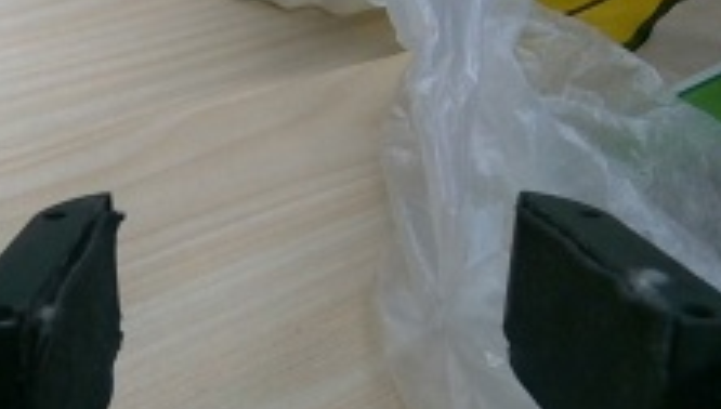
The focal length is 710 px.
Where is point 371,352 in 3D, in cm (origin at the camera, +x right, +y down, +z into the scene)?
(0.2, 4.0, 19.4)

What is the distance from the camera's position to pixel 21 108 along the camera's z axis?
216mm

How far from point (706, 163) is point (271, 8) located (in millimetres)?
174

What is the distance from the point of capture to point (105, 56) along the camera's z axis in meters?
0.241

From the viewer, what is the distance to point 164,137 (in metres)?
0.224

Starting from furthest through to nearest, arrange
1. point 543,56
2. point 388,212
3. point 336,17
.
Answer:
point 336,17, point 388,212, point 543,56

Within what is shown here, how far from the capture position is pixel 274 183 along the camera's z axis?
223 mm

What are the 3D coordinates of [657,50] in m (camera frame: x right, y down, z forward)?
(0.127, -0.067, 0.324)

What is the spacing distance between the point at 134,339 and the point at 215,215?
0.047 m

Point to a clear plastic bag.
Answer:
[482,128]

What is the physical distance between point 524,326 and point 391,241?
0.120 metres

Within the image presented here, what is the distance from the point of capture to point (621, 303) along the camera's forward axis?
8.1 cm

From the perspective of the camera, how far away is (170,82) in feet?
0.790

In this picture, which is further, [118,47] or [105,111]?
[118,47]

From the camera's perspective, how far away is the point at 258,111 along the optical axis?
9.55 inches

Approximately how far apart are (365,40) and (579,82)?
121 millimetres

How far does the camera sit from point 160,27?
10.17 inches

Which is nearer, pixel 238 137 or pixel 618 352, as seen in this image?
pixel 618 352
